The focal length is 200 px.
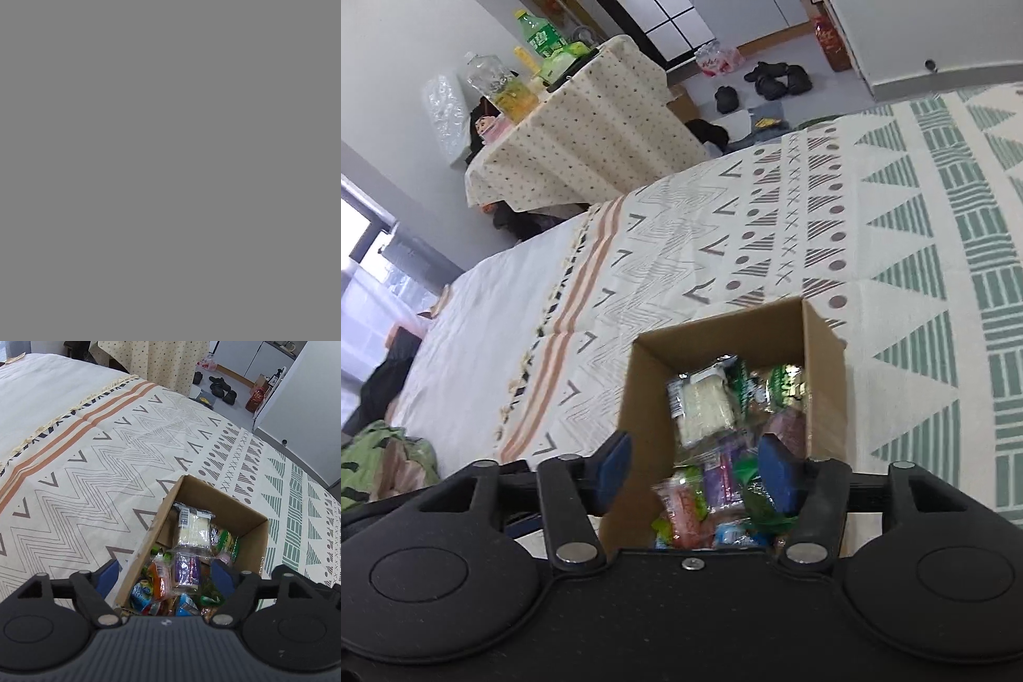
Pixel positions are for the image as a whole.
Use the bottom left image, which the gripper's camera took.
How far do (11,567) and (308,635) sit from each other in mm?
364

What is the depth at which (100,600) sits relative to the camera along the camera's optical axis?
0.070 m

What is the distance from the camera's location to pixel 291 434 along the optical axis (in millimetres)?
1278

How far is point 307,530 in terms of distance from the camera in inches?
17.16

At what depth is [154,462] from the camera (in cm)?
39.8

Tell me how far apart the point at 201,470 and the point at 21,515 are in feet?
1.231

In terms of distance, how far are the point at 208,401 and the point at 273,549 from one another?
4.906ft

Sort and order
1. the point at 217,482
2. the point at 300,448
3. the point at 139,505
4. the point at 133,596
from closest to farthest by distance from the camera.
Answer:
the point at 133,596
the point at 139,505
the point at 217,482
the point at 300,448

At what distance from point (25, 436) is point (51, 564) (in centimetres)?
32.8

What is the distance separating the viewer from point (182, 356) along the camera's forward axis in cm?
61.8

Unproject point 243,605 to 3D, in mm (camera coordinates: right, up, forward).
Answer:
(29, -37, 67)

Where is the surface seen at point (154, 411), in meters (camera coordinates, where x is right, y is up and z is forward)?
(-0.044, 0.281, 0.500)

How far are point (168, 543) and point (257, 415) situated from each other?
5.453ft

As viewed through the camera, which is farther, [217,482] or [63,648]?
[217,482]

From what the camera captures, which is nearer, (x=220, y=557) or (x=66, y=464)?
(x=220, y=557)

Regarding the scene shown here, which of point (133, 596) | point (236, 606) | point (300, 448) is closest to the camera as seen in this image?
point (236, 606)

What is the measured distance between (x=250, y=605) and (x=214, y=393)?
1920 mm

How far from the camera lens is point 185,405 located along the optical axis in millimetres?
551

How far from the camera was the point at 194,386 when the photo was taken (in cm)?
154.4

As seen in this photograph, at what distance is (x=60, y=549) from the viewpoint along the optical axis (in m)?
0.266

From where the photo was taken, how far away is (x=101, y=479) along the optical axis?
0.347 m

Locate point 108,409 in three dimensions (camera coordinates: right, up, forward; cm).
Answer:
(-16.7, 27.9, 46.0)

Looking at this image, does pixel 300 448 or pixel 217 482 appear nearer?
pixel 217 482
